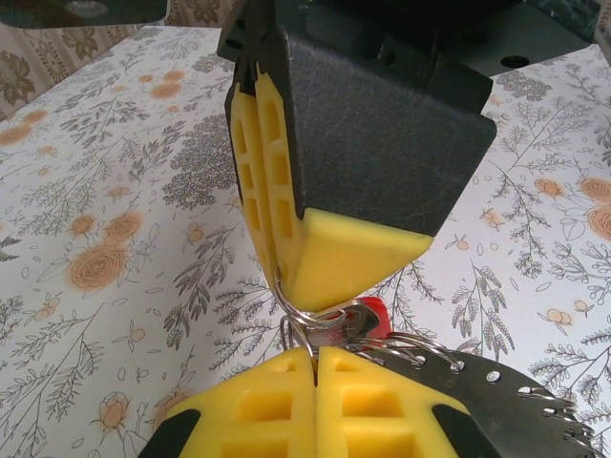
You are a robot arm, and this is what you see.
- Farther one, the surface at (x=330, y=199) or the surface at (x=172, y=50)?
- The surface at (x=172, y=50).
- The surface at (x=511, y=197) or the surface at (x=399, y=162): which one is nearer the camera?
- The surface at (x=399, y=162).
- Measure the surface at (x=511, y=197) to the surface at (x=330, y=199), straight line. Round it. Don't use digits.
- Eleven inches.
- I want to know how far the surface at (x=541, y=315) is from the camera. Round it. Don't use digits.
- Nine inches.
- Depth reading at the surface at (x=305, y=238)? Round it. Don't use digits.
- Three inches.
